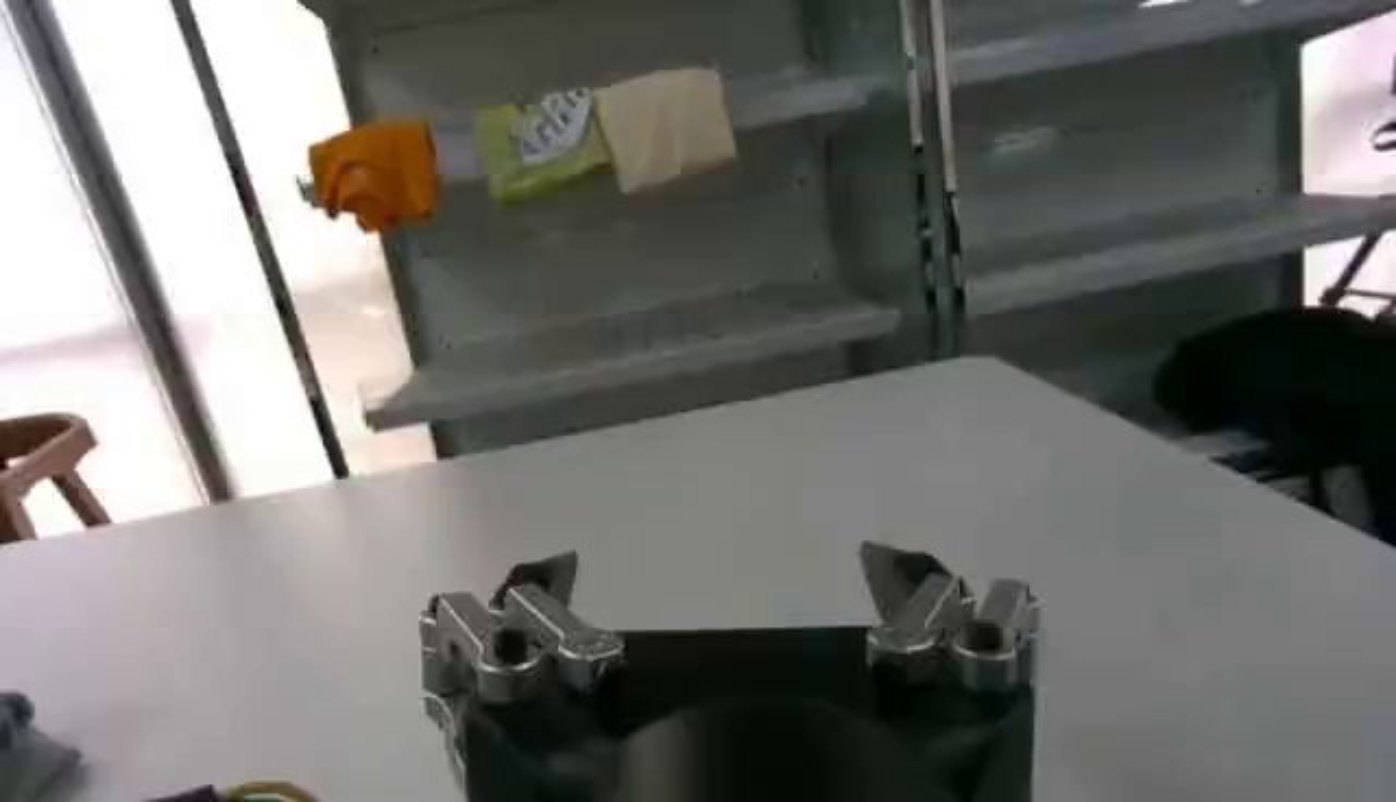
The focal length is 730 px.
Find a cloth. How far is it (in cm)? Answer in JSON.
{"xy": [371, 166], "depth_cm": 107.4}
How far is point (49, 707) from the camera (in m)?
0.374
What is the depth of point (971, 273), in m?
1.340
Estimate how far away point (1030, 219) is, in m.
1.547
